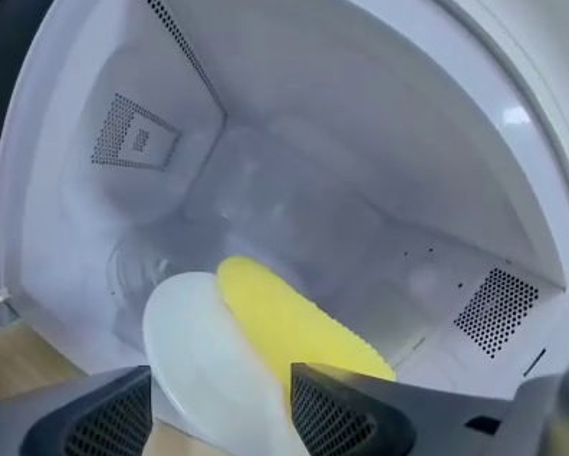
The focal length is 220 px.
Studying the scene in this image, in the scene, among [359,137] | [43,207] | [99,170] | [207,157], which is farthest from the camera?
[207,157]

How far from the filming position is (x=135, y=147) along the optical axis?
0.497 ft

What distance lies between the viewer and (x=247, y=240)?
12.03 inches

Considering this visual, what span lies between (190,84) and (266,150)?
0.138m

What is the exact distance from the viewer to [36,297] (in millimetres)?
61

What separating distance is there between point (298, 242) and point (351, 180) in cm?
10.8

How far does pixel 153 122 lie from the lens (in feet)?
0.515

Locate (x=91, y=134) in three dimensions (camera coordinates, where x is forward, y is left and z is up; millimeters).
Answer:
(96, 113, 64)

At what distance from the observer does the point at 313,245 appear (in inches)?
12.43

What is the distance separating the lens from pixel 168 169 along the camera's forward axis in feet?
0.738

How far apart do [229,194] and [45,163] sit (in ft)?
0.780

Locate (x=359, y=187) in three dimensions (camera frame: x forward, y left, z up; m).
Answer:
(0.286, -0.097, 0.052)

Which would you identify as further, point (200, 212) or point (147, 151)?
point (200, 212)

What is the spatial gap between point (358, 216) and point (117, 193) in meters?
0.291

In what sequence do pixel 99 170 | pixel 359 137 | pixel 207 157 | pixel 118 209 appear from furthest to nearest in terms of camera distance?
pixel 207 157 > pixel 359 137 > pixel 118 209 > pixel 99 170

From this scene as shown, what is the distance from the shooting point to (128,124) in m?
0.129

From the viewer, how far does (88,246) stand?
0.354 ft

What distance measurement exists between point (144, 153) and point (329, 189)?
0.232 metres

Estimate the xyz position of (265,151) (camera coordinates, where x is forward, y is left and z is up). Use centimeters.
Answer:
(29.0, 2.3, 10.3)

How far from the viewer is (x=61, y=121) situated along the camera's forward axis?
0.190ft

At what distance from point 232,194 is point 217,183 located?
2.5cm

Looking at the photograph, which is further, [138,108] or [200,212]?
[200,212]

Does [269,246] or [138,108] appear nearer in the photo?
[138,108]
